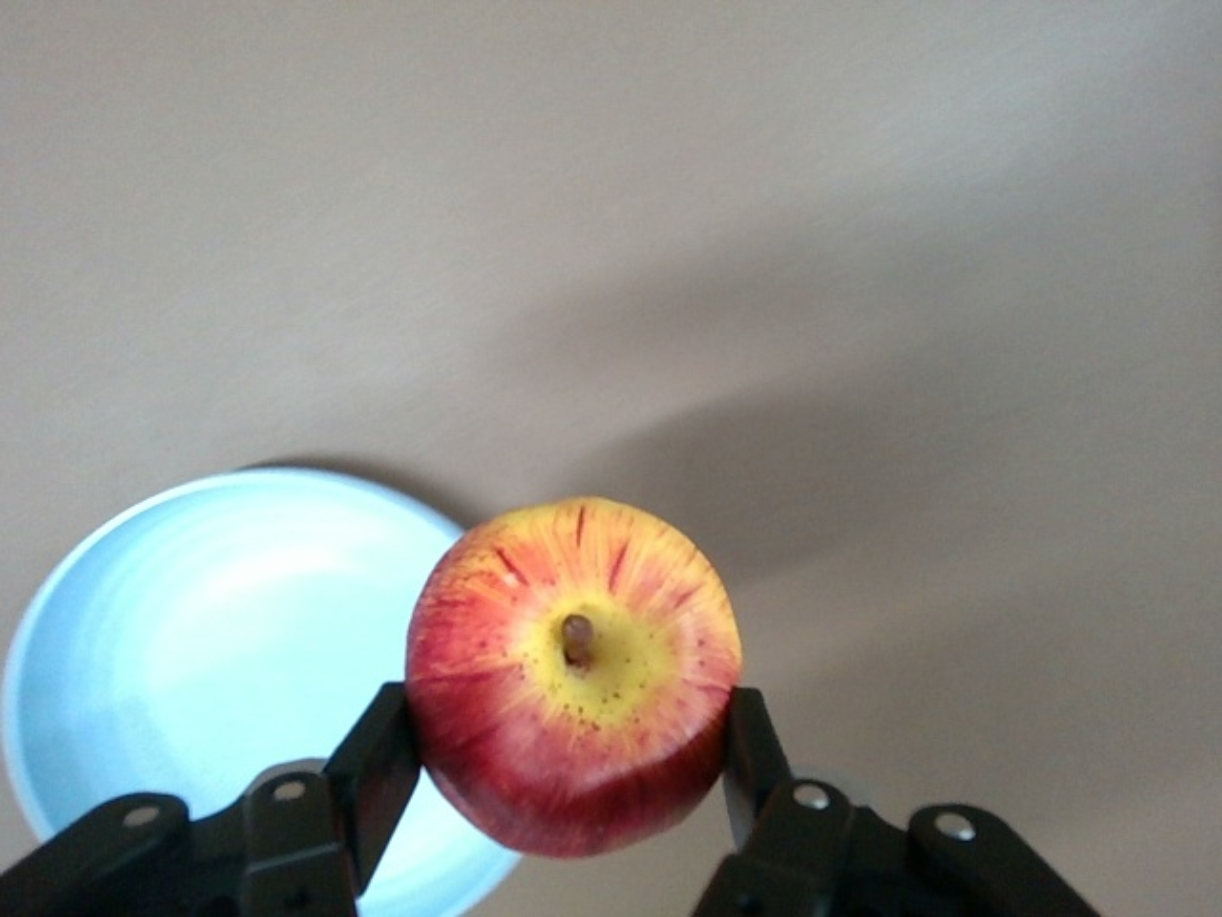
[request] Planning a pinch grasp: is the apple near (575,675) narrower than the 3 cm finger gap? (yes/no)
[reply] No
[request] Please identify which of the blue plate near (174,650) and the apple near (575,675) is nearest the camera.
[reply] The apple
